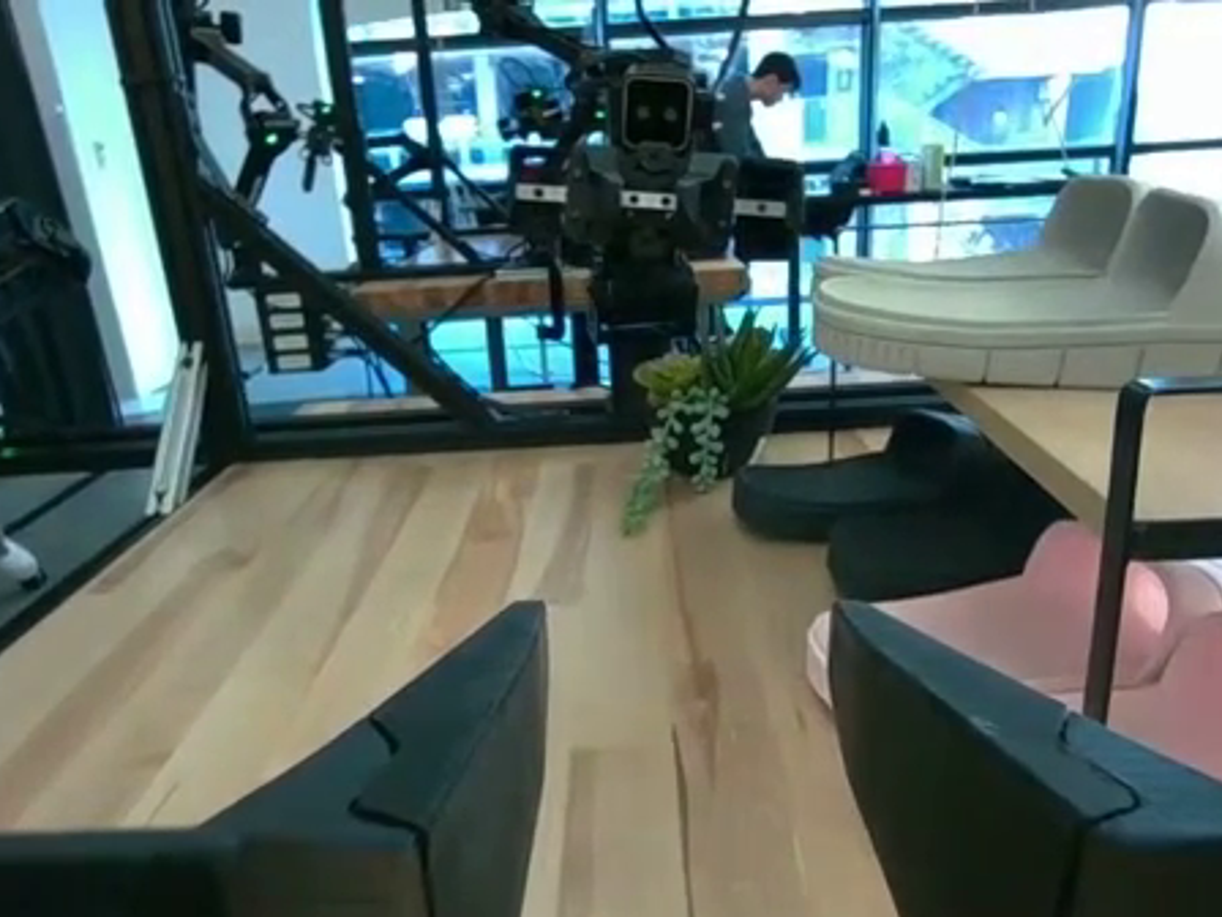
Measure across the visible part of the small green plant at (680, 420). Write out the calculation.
Real span ~ 15.0 cm
Endpoints: (630, 488), (755, 320)
Apparent span = sqrt((755 - 630)**2 + (488 - 320)**2) = 209 px
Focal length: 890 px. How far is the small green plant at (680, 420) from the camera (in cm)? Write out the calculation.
Distance from the camera = focal length * real span / apparent span = 890 * 15.0 / 209 = 63.9 cm
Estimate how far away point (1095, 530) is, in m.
0.238
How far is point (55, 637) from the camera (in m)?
0.492
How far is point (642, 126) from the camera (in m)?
0.557
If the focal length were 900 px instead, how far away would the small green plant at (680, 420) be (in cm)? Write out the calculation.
Distance from the camera = focal length * real span / apparent span = 900 * 15.0 / 209 = 64.6 cm
